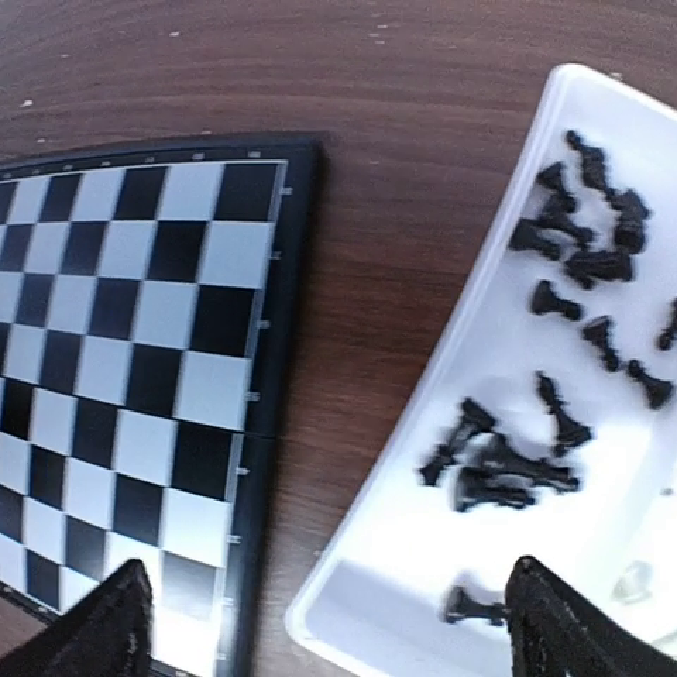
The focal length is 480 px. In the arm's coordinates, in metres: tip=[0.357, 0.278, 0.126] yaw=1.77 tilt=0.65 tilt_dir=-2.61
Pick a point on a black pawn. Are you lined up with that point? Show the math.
Black pawn: pixel (659, 391)
Going straight down, the gripper lands at: (390, 509)
Offset right in the picture ≈ 0.119 m
Offset up in the picture ≈ 0.042 m
Picture right, in the arm's axes = (cos(yaw), sin(yaw)) = (cos(1.77), sin(1.77)) = (-0.198, 0.980)
Picture up, in the arm's axes = (-sin(yaw), cos(yaw)) = (-0.980, -0.198)
Move = offset right · picture right + offset up · picture up = 0.119 · (-0.198, 0.980) + 0.042 · (-0.980, -0.198) = (-0.065, 0.108) m
New position = tip + move = (0.357, 0.278) + (-0.065, 0.108) = (0.292, 0.386) m
Distance to move = √((-0.065)² + 0.108²) = 0.126 m
Lined up (within 0.02 m)? 0.126 ≥ 0.02, so no
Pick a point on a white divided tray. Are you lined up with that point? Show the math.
White divided tray: pixel (364, 612)
Going straight down, the gripper lands at: (390, 509)
Offset right in the picture ≈ -0.012 m
Offset up in the picture ≈ -0.050 m
Picture right, in the arm's axes = (cos(yaw), sin(yaw)) = (cos(1.77), sin(1.77)) = (-0.198, 0.980)
Picture up, in the arm's axes = (-sin(yaw), cos(yaw)) = (-0.980, -0.198)
Move = offset right · picture right + offset up · picture up = -0.012 · (-0.198, 0.980) + (-0.050) · (-0.980, -0.198) = (0.051, -0.002) m
New position = tip + move = (0.357, 0.278) + (0.051, -0.002) = (0.408, 0.276) m
Distance to move = √(0.051² + (-0.002)²) = 0.051 m
Lined up (within 0.02 m)? 0.051 ≥ 0.02, so no
